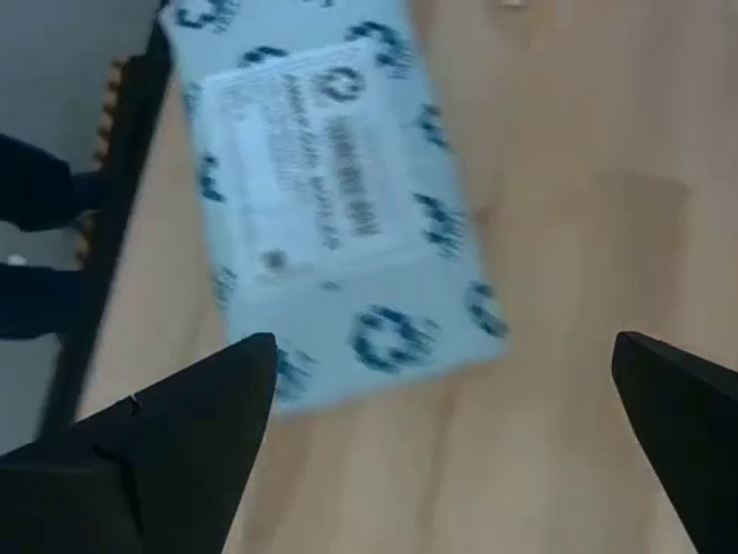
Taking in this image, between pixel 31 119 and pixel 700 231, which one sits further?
pixel 31 119

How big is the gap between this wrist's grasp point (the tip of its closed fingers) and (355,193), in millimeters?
112

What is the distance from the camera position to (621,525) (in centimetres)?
20.1

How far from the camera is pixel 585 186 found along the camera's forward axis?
22.6cm

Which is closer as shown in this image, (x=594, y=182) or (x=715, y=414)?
(x=715, y=414)

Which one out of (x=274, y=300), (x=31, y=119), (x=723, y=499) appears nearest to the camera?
(x=723, y=499)

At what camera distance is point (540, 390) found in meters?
0.216

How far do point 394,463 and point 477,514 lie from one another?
42mm

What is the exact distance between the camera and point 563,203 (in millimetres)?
227

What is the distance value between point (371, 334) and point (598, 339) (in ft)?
0.341

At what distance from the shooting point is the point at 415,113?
213 mm

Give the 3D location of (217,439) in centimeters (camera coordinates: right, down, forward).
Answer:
(-2.4, 2.6, 8.1)

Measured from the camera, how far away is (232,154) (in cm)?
21.3

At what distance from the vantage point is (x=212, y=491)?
80 millimetres

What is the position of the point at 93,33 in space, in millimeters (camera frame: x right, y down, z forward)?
(-568, -505, 1079)

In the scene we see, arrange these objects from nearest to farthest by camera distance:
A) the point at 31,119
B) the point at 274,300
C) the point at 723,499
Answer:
the point at 723,499, the point at 274,300, the point at 31,119

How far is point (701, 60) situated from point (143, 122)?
285mm

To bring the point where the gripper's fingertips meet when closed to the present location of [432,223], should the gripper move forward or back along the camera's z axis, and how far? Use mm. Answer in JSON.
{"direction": "forward", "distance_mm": 93}

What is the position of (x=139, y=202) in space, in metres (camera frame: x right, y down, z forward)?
(-0.119, -0.039, 0.271)

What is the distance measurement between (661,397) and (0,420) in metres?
1.202

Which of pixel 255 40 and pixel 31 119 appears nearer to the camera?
pixel 255 40

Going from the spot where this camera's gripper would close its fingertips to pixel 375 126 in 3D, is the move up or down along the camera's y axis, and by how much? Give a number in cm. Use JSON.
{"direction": "up", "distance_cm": 8.1}

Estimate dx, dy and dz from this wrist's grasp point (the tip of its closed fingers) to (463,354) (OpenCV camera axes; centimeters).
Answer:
(1.7, 1.1, 8.2)

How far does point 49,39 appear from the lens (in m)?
1.094

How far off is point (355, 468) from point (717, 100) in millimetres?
239

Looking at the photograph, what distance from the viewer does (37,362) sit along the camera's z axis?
39.28 inches
